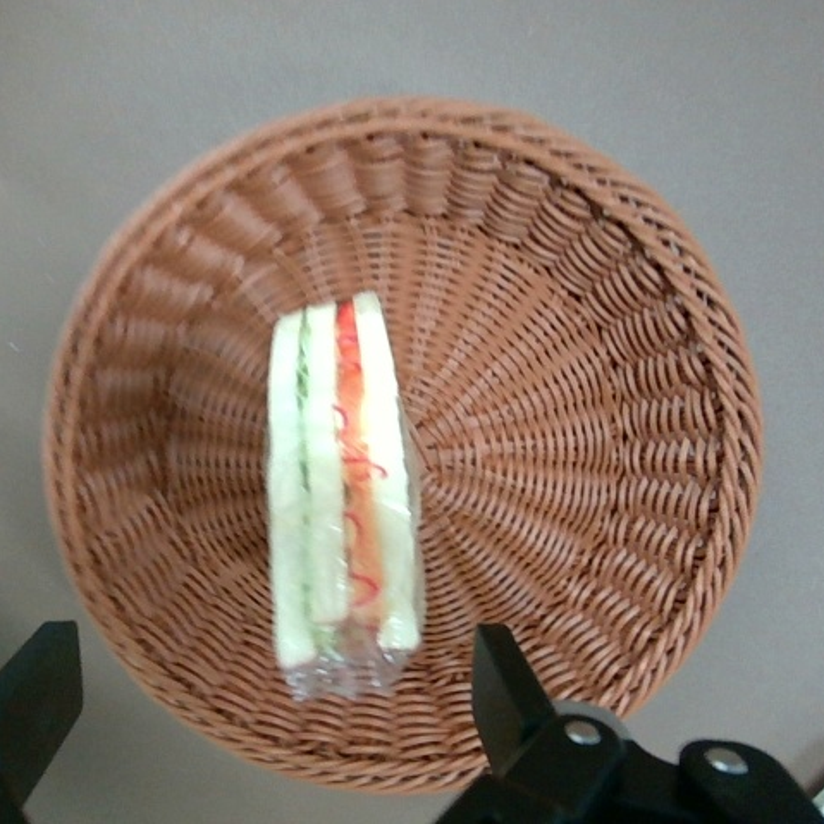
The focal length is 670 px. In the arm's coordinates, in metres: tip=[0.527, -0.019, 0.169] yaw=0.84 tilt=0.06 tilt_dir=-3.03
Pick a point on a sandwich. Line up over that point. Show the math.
Sandwich: at (344, 498)
Where the gripper would land: (300, 558)
Offset right in the picture ≈ 0.014 m
Offset up in the picture ≈ 0.017 m
Picture right, in the arm's axes = (cos(yaw), sin(yaw)) = (cos(0.84), sin(0.84)) = (0.667, 0.745)
Picture up, in the arm's axes = (-sin(yaw), cos(yaw)) = (-0.745, 0.667)
Move = offset right × picture right + offset up × picture up = 0.014 × (0.667, 0.745) + 0.017 × (-0.745, 0.667) = (-0.003, 0.022) m
New position = tip + move = (0.527, -0.019) + (-0.003, 0.022) = (0.524, 0.003) m
Distance to move = √((-0.003)² + 0.022²) = 0.022 m
Already lined up (within 0.02 m)? 0.022 ≥ 0.02, so no
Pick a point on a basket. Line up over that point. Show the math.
Basket: at (551, 430)
Where the gripper would land: (300, 558)
Offset right in the picture ≈ 0.108 m
Offset up in the picture ≈ 0.027 m
Picture right, in the arm's axes = (cos(yaw), sin(yaw)) = (cos(0.84), sin(0.84)) = (0.667, 0.745)
Picture up, in the arm's axes = (-sin(yaw), cos(yaw)) = (-0.745, 0.667)
Move = offset right × picture right + offset up × picture up = 0.108 × (0.667, 0.745) + 0.027 × (-0.745, 0.667) = (0.052, 0.098) m
New position = tip + move = (0.527, -0.019) + (0.052, 0.098) = (0.579, 0.079) m
Distance to move = √(0.052² + 0.098²) = 0.111 m
Already lined up (within 0.02 m)? 0.111 ≥ 0.02, so no
